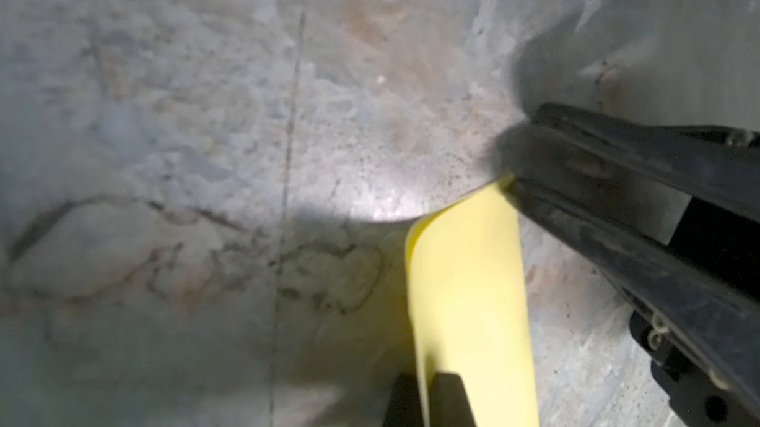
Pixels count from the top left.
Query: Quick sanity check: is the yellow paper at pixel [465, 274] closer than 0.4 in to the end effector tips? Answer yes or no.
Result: No
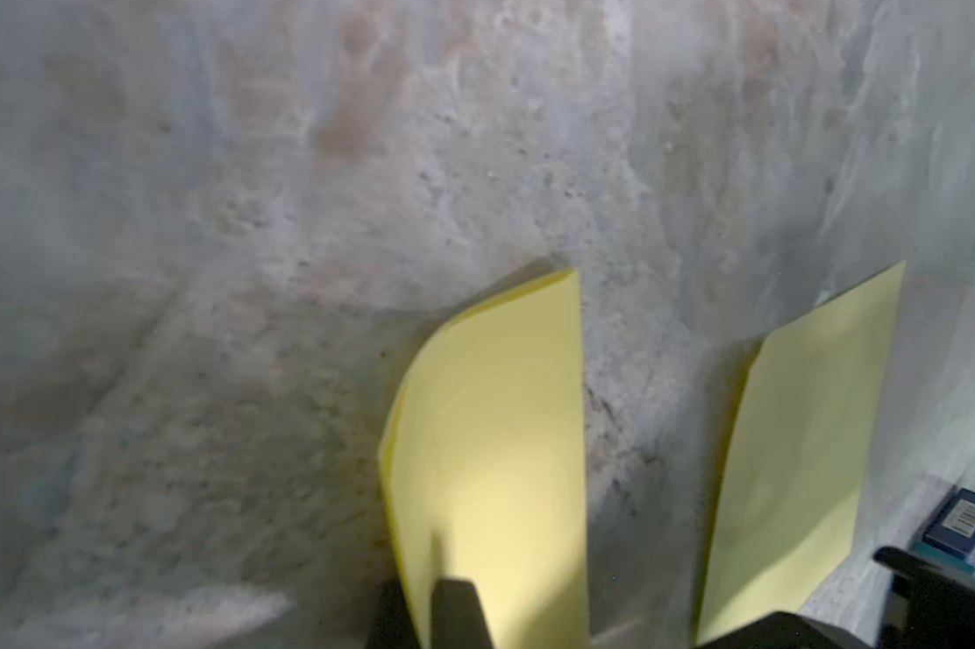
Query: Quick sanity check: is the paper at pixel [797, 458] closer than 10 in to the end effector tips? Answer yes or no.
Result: Yes
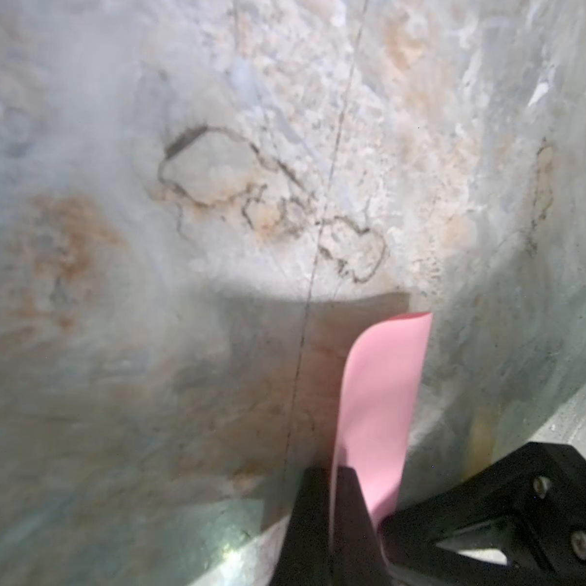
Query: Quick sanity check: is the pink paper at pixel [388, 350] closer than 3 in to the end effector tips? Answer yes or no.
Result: Yes
